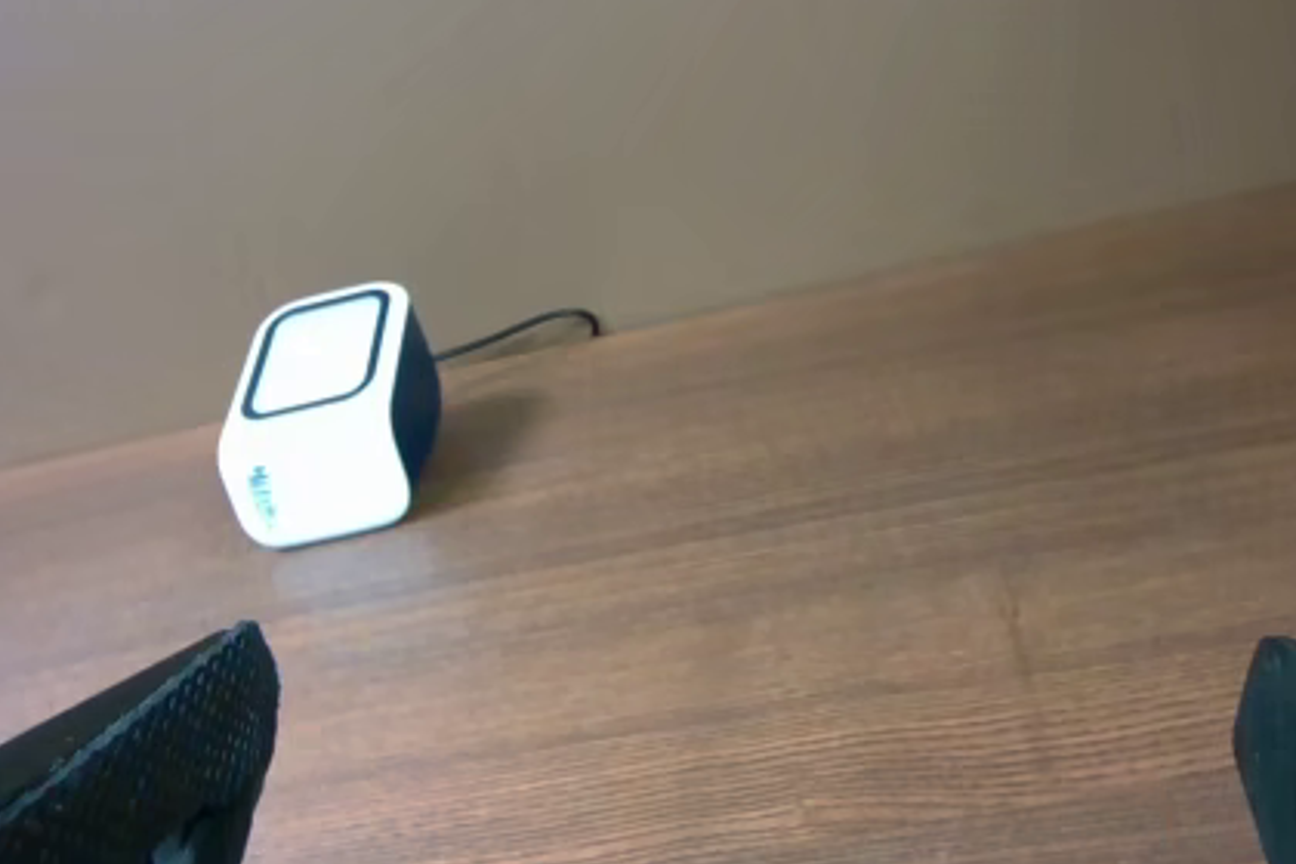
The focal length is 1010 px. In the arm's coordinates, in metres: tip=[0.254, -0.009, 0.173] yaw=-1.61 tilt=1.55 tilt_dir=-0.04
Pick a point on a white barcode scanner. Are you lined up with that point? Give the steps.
White barcode scanner: at (337, 405)
Where the gripper would land if lowered straight down: below the image
Offset right in the image ≈ -0.238 m
Offset up in the image ≈ 0.348 m
Image right, in the arm's axes = (cos(yaw), sin(yaw)) = (cos(-1.61), sin(-1.61)) = (-0.039, -0.999)
Image up, in the arm's axes = (-sin(yaw), cos(yaw)) = (0.999, -0.039)
Move = offset right × image right + offset up × image up = -0.238 × (-0.039, -0.999) + 0.348 × (0.999, -0.039) = (0.357, 0.224) m
Target = tip + move = (0.254, -0.009) + (0.357, 0.224) = (0.611, 0.215) m
Length of the move = √(0.357² + 0.224²) = 0.421 m
Lined up (within 0.02 m)? 0.421 ≥ 0.02, so no
